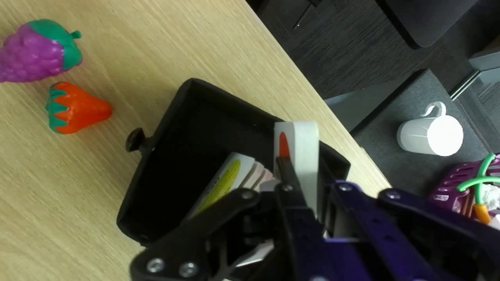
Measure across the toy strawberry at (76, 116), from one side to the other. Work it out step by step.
Physical size ≈ 4.0 cm
Opposite edges: (73, 133), (83, 89)
Size in the image = sqrt((83 - 73)^2 + (133 - 89)^2) = 45 px
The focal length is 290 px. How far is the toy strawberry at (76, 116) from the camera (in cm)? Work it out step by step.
Depth = focal length * physical size / size in the image = 290 * 4.0 / 45 = 25.8 cm
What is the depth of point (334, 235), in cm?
12.7
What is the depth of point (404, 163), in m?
0.611
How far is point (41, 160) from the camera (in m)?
0.273
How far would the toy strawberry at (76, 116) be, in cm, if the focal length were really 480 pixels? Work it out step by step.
Depth = focal length * physical size / size in the image = 480 * 4.0 / 45 = 42.7 cm
